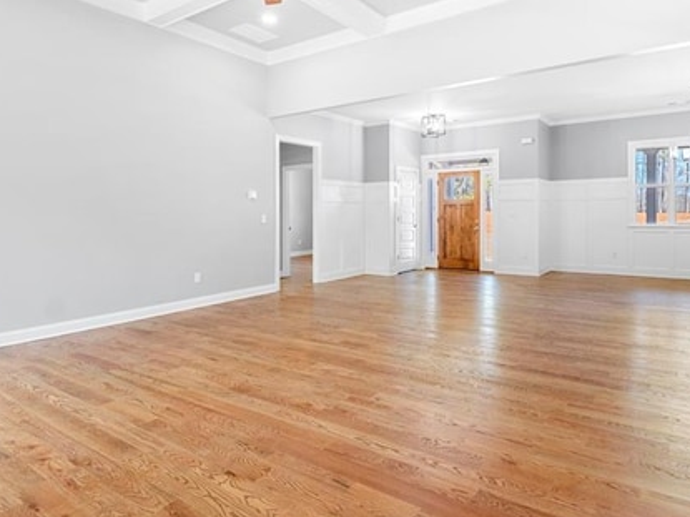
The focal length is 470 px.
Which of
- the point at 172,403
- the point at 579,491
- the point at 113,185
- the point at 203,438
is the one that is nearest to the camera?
the point at 579,491

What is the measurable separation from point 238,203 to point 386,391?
416 cm

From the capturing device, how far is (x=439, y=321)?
5.14m

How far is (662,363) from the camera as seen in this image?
3640mm

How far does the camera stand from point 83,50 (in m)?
4.82

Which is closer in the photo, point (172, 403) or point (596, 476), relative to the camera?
point (596, 476)

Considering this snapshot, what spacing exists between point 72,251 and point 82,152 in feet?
3.37

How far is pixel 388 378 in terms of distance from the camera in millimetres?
3441

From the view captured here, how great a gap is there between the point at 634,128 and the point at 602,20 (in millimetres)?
5418

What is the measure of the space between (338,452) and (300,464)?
0.20m

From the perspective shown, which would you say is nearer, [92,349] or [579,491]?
[579,491]

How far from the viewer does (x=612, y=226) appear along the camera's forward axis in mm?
8675

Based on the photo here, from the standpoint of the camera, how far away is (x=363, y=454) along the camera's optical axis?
7.85 ft

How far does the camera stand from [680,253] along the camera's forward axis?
809 centimetres

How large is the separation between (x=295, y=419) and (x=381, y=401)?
1.85 feet

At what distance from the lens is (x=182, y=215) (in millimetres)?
5885

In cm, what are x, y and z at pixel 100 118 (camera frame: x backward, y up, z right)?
(-501, 150, -258)

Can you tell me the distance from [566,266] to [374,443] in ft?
26.5

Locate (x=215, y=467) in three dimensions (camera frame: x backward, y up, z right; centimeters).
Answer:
(-232, -97, -60)

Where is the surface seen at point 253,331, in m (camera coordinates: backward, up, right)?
(-4.88, -0.72, -0.91)

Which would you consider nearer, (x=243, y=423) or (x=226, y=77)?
(x=243, y=423)

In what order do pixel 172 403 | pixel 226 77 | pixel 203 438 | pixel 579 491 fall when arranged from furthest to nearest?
1. pixel 226 77
2. pixel 172 403
3. pixel 203 438
4. pixel 579 491

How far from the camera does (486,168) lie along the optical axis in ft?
30.5
